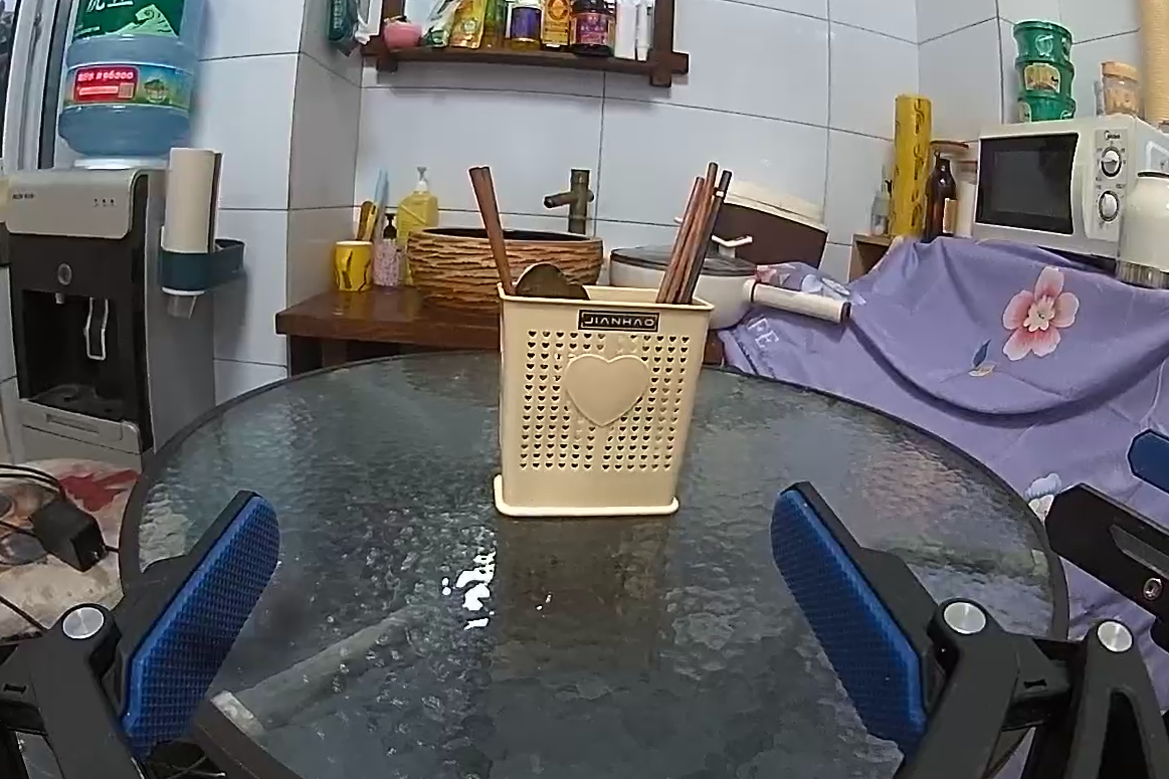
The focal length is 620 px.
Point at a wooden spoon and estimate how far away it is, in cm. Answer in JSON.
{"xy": [492, 232], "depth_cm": 43.3}
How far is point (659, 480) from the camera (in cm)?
42.3
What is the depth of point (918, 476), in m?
0.484
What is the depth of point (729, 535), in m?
0.398
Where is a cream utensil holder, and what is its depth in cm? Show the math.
Pixel: (592, 412)
Edge pixels: (501, 399), (693, 404)
Apparent span = sqrt((693 - 501)^2 + (404 - 399)^2) = 192 px
Physical span ≈ 13.2 cm
Distance = focal length * physical span / apparent span = 620 * 13.2 / 192 = 42.6 cm
